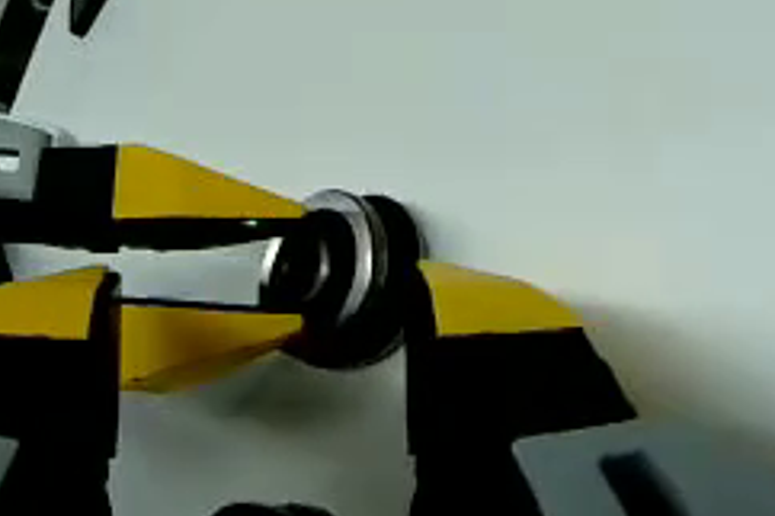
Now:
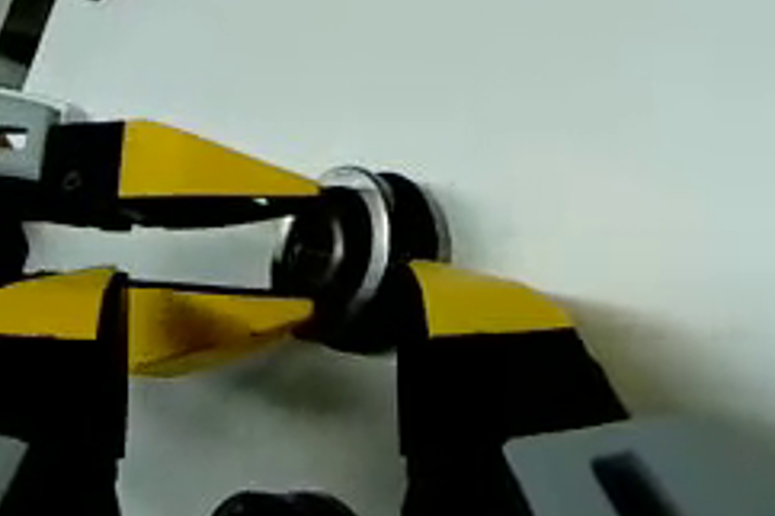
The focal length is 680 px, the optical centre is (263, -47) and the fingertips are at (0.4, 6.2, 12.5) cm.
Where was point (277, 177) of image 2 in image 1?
[265, 201]
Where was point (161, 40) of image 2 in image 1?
[149, 68]
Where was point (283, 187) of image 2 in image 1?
[271, 210]
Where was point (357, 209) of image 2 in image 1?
[342, 231]
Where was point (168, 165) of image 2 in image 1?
[160, 186]
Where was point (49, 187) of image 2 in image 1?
[41, 207]
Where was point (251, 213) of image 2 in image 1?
[239, 234]
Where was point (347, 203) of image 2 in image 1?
[332, 225]
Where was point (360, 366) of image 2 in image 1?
[346, 383]
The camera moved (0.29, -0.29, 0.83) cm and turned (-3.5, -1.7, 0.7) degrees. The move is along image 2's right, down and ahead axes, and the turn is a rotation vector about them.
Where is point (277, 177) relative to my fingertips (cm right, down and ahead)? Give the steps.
In image 1: (265, 201)
Lens distortion: too large to triangulate
Estimated depth ≈ 14.7 cm
Right of the camera ≈ 0.3 cm
Down from the camera ≈ 5.0 cm
From the fingertips = (right, down, depth) - fingertips = (0.3, 5.0, 14.7) - (0.4, 6.2, 12.5) = (-0.1, -1.2, 2.2) cm
Would the fingertips close on that exact spot? no
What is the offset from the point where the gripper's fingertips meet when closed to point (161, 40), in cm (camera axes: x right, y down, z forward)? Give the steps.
In image 1: (149, 68)
Lens distortion: too large to triangulate
Estimated depth ≈ 35.2 cm
Right of the camera = (x - centre x) * depth / focal length = (161 - 263) * 35.2 / 680 = -5.3 cm
Down from the camera = (y - centre y) * depth / focal length = (40 - (-47)) * 35.2 / 680 = 4.5 cm
From the fingertips = (right, down, depth) - fingertips = (-5.3, 4.5, 35.2) - (0.4, 6.2, 12.5) = (-5.7, -1.7, 22.7) cm
Would the fingertips close on that exact spot? no
